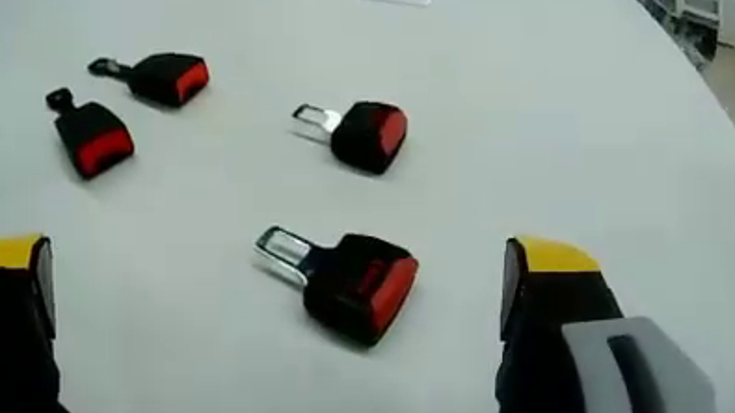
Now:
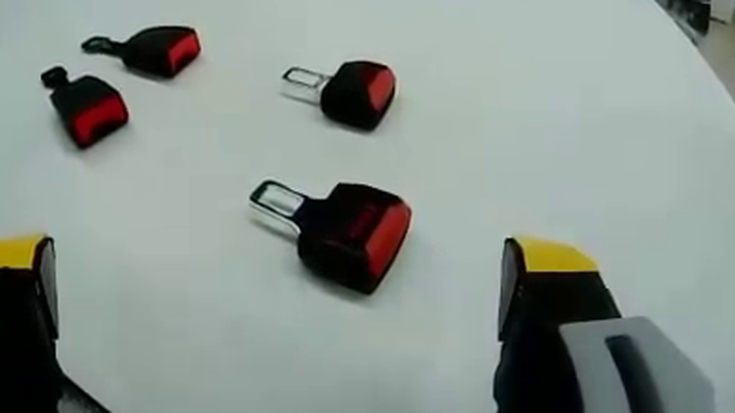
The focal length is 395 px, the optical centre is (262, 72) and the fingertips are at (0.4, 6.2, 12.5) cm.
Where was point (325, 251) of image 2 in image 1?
[331, 305]
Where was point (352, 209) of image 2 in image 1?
[360, 265]
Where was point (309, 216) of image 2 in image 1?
[316, 266]
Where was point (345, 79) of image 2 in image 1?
[356, 120]
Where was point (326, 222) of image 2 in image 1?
[334, 277]
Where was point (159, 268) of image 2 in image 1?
[162, 308]
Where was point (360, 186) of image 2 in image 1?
[367, 238]
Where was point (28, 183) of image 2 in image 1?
[32, 208]
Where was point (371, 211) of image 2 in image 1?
[378, 266]
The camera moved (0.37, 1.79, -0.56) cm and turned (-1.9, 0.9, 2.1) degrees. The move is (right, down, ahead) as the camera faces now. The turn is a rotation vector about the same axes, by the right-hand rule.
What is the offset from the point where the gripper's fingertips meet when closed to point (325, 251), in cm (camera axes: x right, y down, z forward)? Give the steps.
In image 1: (331, 305)
Lens distortion: too large to triangulate
Estimated depth ~ 17.6 cm
Right of the camera ~ 3.1 cm
Down from the camera ~ 8.7 cm
Offset = (right, down, depth) - fingertips = (3.1, 8.7, 17.6) - (0.4, 6.2, 12.5) = (2.7, 2.5, 5.1) cm
Would the fingertips close on that exact spot? no
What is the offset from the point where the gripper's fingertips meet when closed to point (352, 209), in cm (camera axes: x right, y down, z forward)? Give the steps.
In image 1: (360, 265)
Lens distortion: too large to triangulate
Estimated depth ~ 18.9 cm
Right of the camera ~ 4.6 cm
Down from the camera ~ 7.0 cm
Offset = (right, down, depth) - fingertips = (4.6, 7.0, 18.9) - (0.4, 6.2, 12.5) = (4.2, 0.8, 6.4) cm
Would the fingertips close on that exact spot? no
